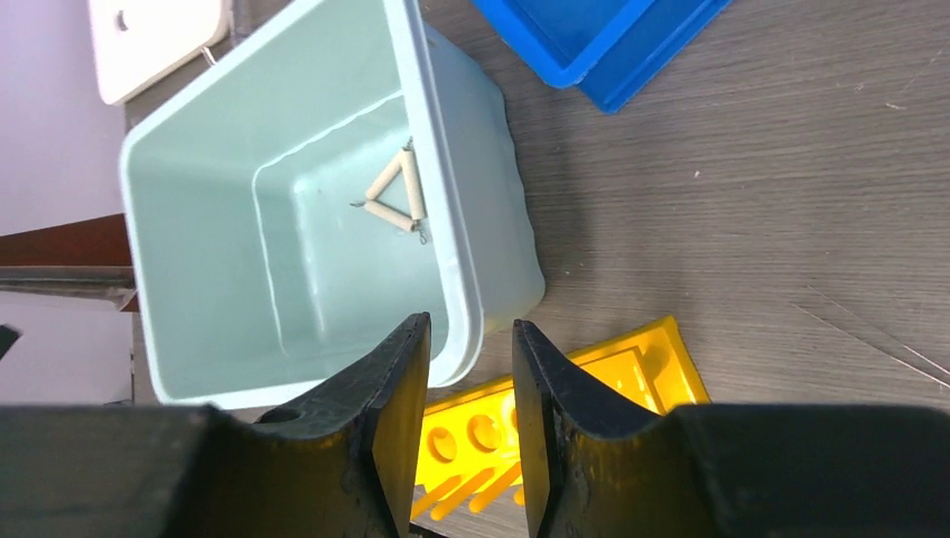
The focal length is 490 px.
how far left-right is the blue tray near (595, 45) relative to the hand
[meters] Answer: Something like 0.060 meters right.
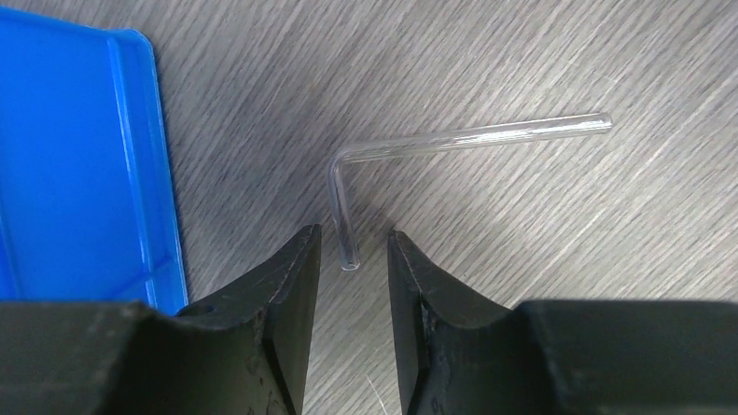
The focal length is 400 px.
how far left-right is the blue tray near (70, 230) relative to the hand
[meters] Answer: Something like 0.077 meters left.
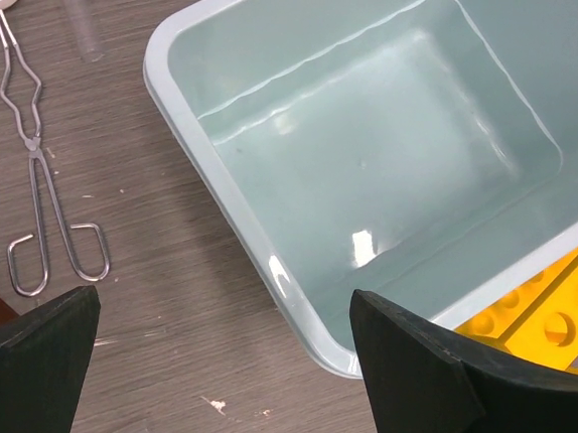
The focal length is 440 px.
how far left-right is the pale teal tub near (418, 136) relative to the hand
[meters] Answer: Something like 0.169 meters right.
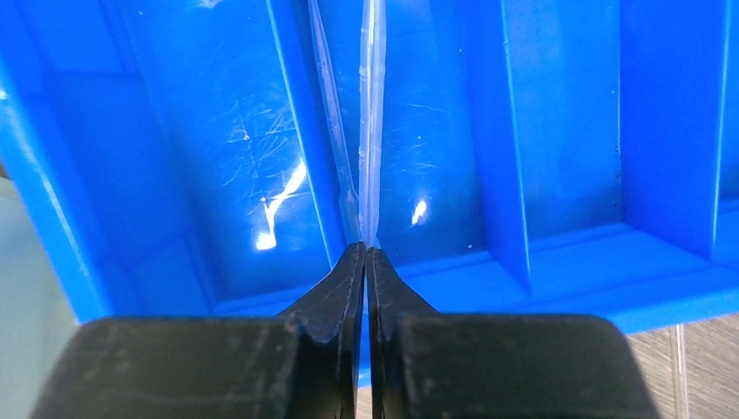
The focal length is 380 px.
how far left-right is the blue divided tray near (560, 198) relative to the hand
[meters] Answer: Something like 0.111 meters right.
